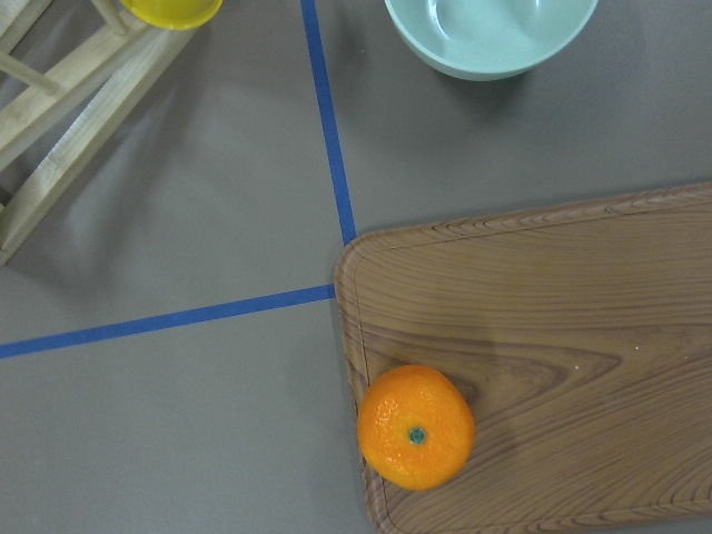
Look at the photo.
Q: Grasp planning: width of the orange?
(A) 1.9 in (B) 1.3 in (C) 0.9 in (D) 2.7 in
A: D
